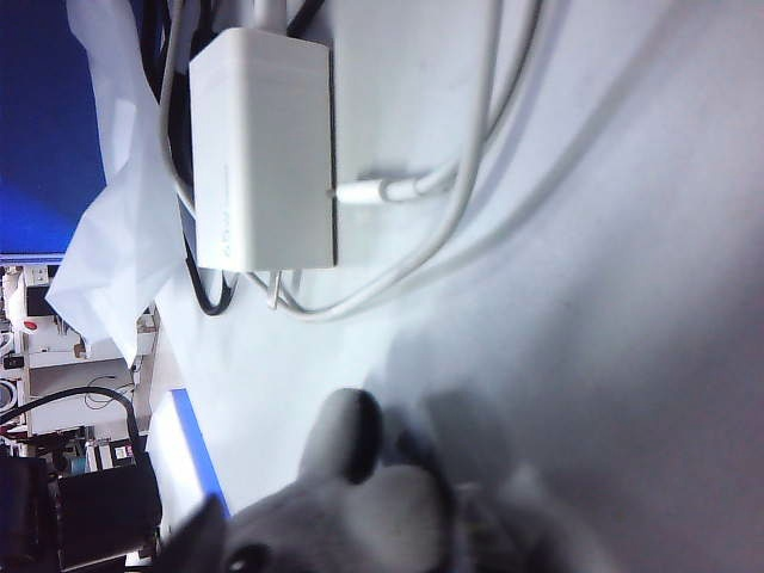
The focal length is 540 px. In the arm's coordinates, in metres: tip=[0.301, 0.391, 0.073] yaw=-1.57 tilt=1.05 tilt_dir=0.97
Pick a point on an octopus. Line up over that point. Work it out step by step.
Octopus: at (382, 507)
Going straight down, the gripper lands at: (500, 454)
Offset right in the image ≈ -0.006 m
Offset up in the image ≈ -0.007 m
Image right, in the arm's axes = (cos(yaw), sin(yaw)) = (cos(-1.57), sin(-1.57)) = (0.001, -1.000)
Image up, in the arm's axes = (-sin(yaw), cos(yaw)) = (1.000, 0.001)
Move = offset right * image right + offset up * image up = -0.006 * (0.001, -1.000) + (-0.007) * (1.000, 0.001) = (-0.007, 0.006) m
Goal = tip + move = (0.301, 0.391) + (-0.007, 0.006) = (0.294, 0.397) m
Distance to move = sqrt((-0.007)^2 + 0.006^2) = 0.009 m
Lined up before moving (within 0.02 m)? 0.009 < 0.02, so yes
